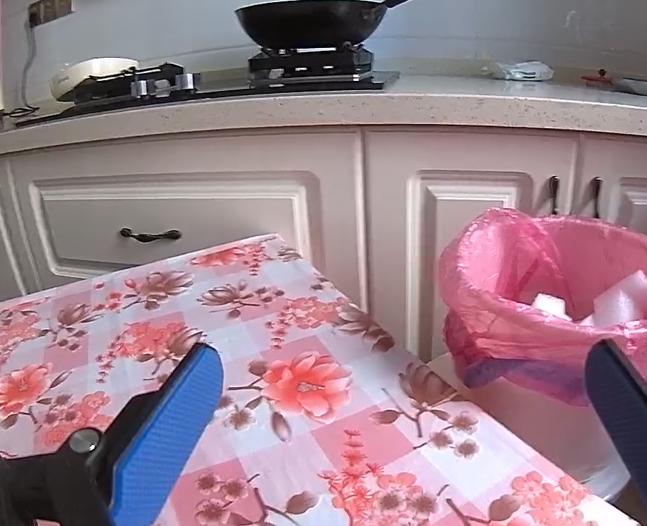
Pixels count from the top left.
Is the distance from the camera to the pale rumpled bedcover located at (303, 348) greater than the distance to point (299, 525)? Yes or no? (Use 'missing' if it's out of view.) missing
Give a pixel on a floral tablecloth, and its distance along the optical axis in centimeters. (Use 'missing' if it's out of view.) (262, 431), 31.0 centimeters
